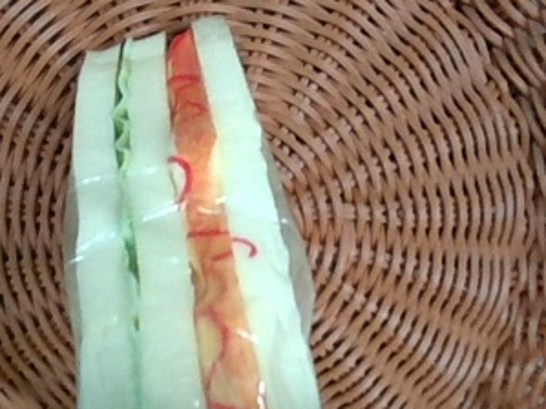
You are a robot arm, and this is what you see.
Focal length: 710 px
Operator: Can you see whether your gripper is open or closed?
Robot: No, it isn't in view
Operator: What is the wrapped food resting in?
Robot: A brown wicker basket
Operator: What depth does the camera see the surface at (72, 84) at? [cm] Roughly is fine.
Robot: 23
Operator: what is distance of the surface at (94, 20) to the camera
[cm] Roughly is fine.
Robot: 23
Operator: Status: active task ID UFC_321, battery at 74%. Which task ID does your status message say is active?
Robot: UFC_321
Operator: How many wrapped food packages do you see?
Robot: One
